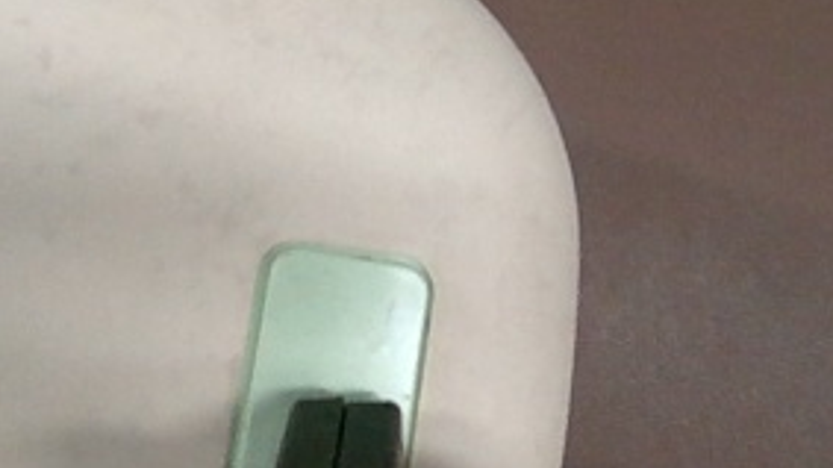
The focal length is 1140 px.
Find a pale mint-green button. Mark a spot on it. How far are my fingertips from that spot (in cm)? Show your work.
Where the fingertips would meet: at (360, 465), depth ≈ 15.5 cm
Pale mint-green button: at (345, 334), depth ≈ 17.1 cm
Forward = object depth − fingertip depth = 17.1 − 15.5 = 1.6 cm
Right of the fingertips ≈ -0.3 cm
Down from the fingertips ≈ -1.4 cm
Distance = √(forward² + right² + down²) = √(1.6² + (-0.3)² + (-1.4)²) = 2.1 cm
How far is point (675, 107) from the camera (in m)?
0.36
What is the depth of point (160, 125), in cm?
17.7
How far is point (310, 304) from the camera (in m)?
0.17
